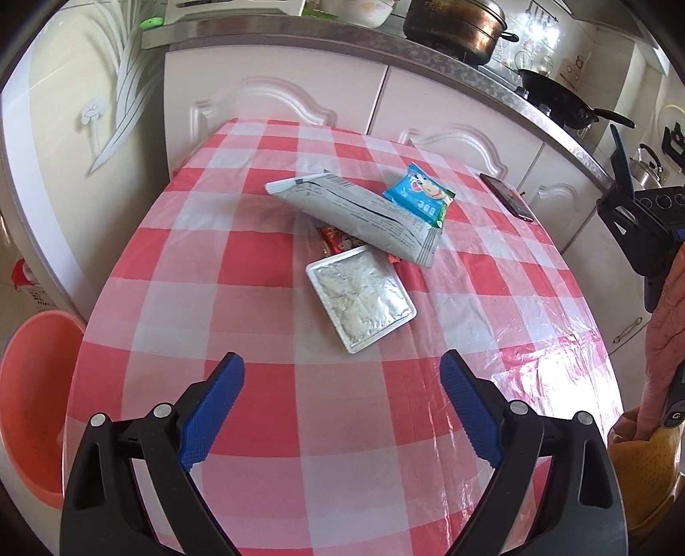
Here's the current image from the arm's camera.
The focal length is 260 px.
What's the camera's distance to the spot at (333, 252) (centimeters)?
19.6cm

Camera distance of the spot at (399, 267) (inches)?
8.8in

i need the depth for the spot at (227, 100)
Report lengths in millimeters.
350mm

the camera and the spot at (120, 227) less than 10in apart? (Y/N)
N

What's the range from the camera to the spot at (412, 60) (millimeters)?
304mm

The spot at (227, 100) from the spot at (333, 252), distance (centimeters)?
39.1cm

